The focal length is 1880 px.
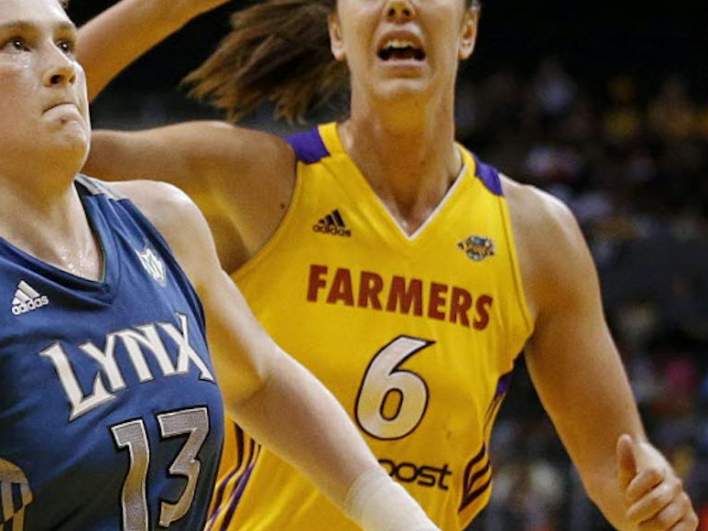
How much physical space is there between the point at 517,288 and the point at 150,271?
144cm

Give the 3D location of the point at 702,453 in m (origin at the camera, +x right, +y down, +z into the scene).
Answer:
(2.96, 1.60, 16.20)

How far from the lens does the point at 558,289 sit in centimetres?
478

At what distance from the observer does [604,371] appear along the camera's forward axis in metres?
4.78

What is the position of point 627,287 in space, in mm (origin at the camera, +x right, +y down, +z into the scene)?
(2961, 242, 20540)

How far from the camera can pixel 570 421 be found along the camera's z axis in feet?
15.7

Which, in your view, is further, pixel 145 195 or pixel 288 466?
pixel 288 466

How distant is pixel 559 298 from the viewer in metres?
4.78

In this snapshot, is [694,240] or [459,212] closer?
[459,212]

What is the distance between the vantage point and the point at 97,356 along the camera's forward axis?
3.26 meters

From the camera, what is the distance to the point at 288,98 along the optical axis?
203 inches

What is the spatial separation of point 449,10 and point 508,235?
1.94 feet

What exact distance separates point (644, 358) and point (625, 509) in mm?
14457

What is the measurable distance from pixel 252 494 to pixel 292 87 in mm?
1229

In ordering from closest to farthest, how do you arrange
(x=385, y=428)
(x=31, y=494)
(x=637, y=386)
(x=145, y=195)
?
(x=31, y=494) < (x=145, y=195) < (x=385, y=428) < (x=637, y=386)

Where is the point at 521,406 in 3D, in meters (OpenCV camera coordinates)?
(1.66, 1.40, 18.80)

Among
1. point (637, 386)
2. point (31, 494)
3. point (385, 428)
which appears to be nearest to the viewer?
point (31, 494)

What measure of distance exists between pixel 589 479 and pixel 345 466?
3.84 feet

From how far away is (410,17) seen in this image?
4706 mm

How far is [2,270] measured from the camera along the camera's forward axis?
327 cm

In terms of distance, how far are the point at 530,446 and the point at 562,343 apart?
1190cm

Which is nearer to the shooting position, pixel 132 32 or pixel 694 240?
pixel 132 32

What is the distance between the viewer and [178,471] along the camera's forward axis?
3328mm
